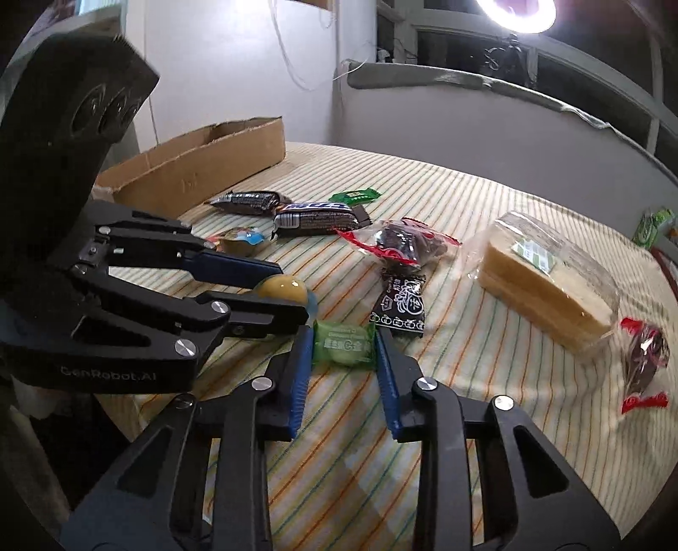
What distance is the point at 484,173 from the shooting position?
0.627 m

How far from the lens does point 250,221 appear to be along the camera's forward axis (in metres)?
0.208

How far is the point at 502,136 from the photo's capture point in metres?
0.535

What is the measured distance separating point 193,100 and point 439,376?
0.534 meters

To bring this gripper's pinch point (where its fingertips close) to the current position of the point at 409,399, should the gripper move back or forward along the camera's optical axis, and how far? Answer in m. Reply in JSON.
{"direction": "back", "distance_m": 0.056}

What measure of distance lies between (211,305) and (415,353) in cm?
9.1

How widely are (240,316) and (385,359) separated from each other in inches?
2.36

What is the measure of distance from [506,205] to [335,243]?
0.203 metres

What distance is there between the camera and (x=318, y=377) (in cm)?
10.6

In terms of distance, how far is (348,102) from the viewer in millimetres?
703

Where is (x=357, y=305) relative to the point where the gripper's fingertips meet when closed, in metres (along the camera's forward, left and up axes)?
(0.009, -0.008, 0.017)

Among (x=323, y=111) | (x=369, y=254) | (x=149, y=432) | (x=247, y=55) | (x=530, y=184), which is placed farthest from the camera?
(x=323, y=111)

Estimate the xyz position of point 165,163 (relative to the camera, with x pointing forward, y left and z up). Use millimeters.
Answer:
(180, 155, 93)

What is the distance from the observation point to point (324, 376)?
106mm

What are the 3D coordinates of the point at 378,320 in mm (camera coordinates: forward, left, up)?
(122, -18, -25)

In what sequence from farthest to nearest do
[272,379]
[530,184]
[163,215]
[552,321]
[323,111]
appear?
[323,111]
[530,184]
[163,215]
[552,321]
[272,379]

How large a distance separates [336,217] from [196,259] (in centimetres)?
10.2

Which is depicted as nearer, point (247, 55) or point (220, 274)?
point (220, 274)

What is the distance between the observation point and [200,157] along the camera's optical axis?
0.214 m

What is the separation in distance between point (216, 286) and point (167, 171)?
0.132 meters

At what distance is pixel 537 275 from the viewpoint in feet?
0.377

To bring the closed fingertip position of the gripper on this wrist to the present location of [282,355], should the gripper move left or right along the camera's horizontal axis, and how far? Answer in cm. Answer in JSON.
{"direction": "left", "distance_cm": 2.3}

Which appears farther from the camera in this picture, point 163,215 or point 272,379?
point 163,215

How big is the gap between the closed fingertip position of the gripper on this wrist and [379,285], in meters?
0.040

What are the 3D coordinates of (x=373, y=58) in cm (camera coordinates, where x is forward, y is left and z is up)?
(77.9, -13.4, 82.9)

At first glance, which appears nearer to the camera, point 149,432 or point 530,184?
point 149,432

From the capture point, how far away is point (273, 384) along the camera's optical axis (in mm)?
75
